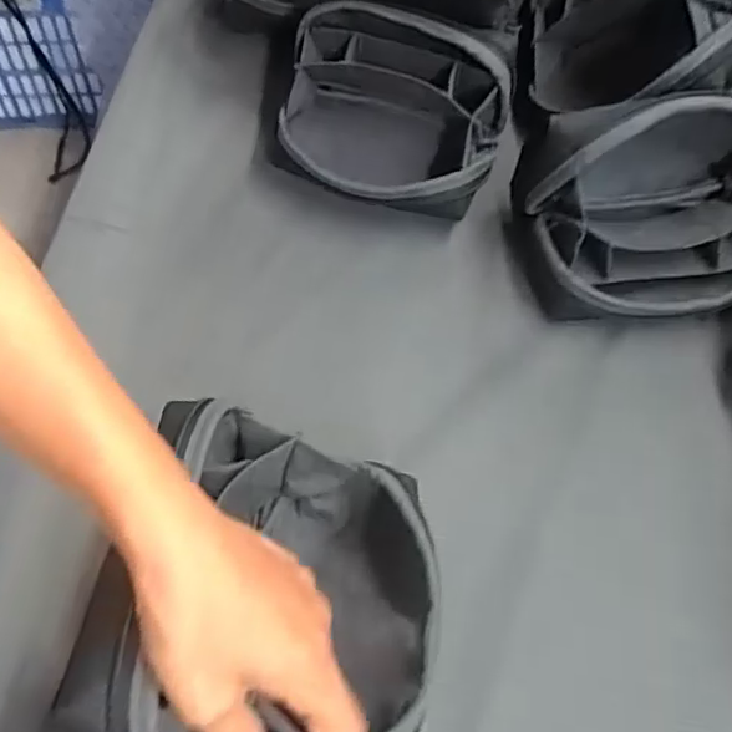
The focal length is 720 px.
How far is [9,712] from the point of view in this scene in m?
0.372

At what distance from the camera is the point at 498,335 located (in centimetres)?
50.5

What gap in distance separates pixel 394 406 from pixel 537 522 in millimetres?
119

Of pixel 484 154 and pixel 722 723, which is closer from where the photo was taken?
pixel 722 723

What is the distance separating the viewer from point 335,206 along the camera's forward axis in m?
0.555

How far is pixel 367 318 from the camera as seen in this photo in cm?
50.2

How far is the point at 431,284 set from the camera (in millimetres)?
520

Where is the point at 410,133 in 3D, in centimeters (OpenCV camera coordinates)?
(3.5, -18.2, 54.3)

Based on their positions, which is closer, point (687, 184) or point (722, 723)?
point (722, 723)

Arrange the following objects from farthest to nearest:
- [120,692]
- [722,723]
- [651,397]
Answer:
[651,397] > [722,723] > [120,692]

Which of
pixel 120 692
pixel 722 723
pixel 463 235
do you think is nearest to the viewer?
pixel 120 692

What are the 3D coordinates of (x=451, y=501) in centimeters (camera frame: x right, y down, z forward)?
(5.6, 8.5, 50.0)

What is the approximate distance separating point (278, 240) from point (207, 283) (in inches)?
2.46

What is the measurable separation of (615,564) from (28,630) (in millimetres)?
345

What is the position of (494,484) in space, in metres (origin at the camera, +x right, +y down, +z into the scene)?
(0.085, 0.075, 0.503)

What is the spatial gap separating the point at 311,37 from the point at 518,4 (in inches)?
8.01

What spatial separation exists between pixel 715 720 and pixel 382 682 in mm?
236

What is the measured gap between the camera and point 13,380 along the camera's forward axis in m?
0.266

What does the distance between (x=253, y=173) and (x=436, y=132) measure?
0.154 m

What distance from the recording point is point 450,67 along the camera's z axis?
1.690ft

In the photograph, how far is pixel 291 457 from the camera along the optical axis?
396 mm

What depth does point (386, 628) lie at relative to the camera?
0.353 meters
